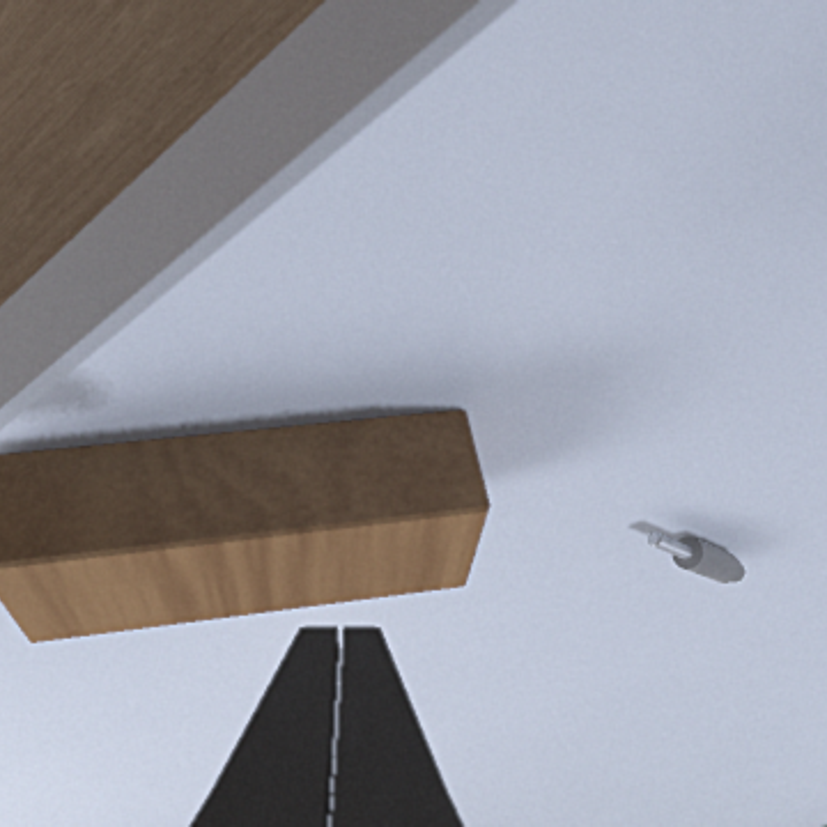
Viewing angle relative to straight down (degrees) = 56
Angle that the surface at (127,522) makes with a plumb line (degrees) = 0
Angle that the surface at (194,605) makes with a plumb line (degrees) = 90
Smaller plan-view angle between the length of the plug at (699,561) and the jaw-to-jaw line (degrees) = 45
